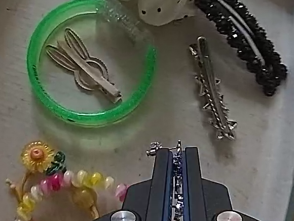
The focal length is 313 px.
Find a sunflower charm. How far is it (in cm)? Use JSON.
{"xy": [37, 156], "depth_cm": 15.3}
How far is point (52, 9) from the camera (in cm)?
18.8
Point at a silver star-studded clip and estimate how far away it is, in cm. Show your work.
Pixel: (212, 93)
Endpoints: (193, 44), (228, 139)
Span in the image = √((228 − 193)² + (139 − 44)²) = 101 px
Physical span ≈ 6.3 cm
Depth = focal length × physical span ÷ span in the image = 313 × 6.3 ÷ 101 = 19.5 cm
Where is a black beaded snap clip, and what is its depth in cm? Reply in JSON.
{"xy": [243, 34], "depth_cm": 19.0}
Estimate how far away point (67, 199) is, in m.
0.156
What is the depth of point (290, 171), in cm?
16.3
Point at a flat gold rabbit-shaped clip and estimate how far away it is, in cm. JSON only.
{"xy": [81, 67], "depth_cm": 17.7}
